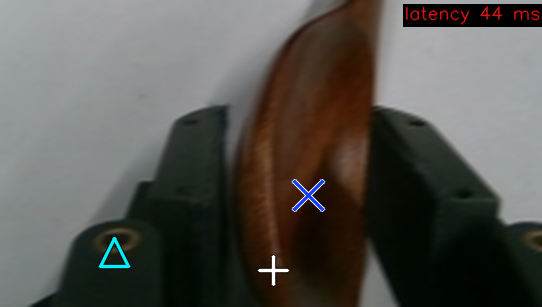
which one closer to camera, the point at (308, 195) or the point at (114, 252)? the point at (114, 252)
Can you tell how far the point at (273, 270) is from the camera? 75 mm
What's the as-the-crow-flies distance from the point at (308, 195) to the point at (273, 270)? 14 mm
